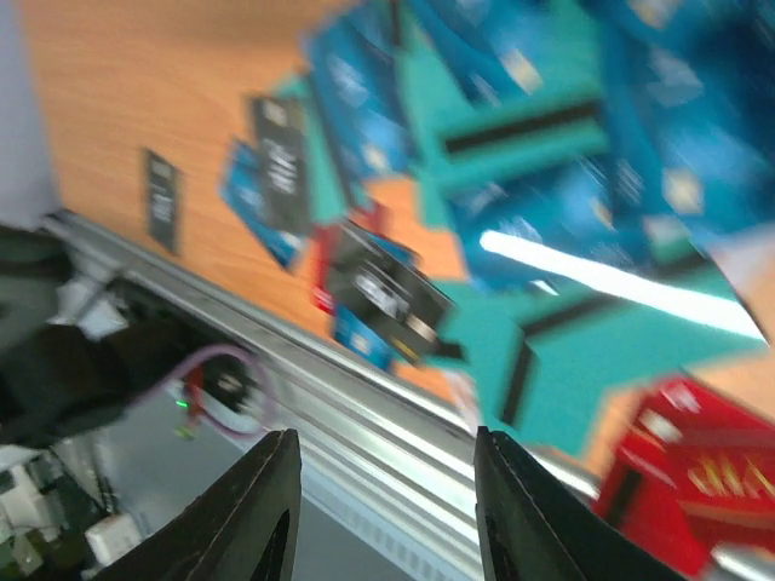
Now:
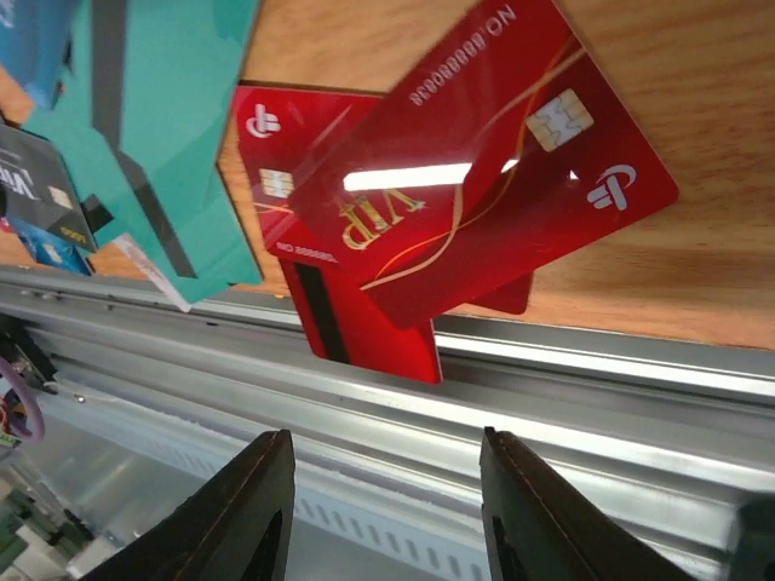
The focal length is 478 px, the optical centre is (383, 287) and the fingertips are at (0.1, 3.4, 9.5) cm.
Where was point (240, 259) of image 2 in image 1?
[571, 438]
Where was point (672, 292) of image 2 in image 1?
out of view
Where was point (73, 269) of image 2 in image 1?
[372, 361]
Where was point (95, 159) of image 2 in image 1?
[490, 332]
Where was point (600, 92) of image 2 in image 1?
out of view
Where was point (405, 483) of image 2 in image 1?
out of view
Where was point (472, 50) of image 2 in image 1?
out of view
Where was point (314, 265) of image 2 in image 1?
[645, 476]
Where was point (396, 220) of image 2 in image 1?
[754, 496]
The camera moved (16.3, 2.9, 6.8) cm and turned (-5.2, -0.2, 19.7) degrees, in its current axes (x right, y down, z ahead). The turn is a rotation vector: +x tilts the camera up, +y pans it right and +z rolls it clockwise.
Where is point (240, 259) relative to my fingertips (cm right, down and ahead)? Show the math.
Match in image 1: (571, 438)
Lens distortion: small
Without the rotation = (571, 438) rotated by (5.2, 0.2, -19.7) degrees = (602, 322)
Parallax in x = 602 - 240 = 362 px
Pixels from centre = 602 - 383 = 219 px
Depth = (focal length * move right - pixels from centre * move ahead) / parallax = (478 * 16.3 - 219 * 6.8) / 362 = (7791.4 - 1489.2) / 362 = 6302.2 / 362 = 17.4 cm
Right of the camera = (x - centre x) * depth / focal length = (240 - 383) * 17.4 / 478 = -5.2 cm
Down from the camera = (y - centre y) * depth / focal length = (259 - 287) * 17.4 / 478 = -1.0 cm
From the fingertips = (right, down, depth) - fingertips = (-5.2, -1.0, 17.4) - (0.1, 3.4, 9.5) = (-5.3, -4.4, 7.9) cm
Between the fingers? no
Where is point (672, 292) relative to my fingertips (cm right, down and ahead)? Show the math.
Match in image 1: out of view, so can't triangulate
Depth by eye: about 10.5 cm
Right of the camera = (x - centre x) * depth / focal length = (672 - 383) * 10.5 / 478 = 6.3 cm
Down from the camera = (y - centre y) * depth / focal length = (292 - 287) * 10.5 / 478 = 0.1 cm
From the fingertips = (right, down, depth) - fingertips = (6.3, 0.1, 10.5) - (0.1, 3.4, 9.5) = (6.2, -3.3, 1.0) cm
Between the fingers? no
